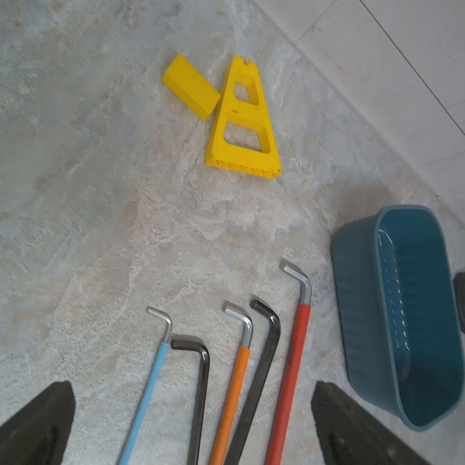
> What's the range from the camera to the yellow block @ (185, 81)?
Approximately 0.267 meters.
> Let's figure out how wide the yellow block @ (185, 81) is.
Probably around 0.032 meters.
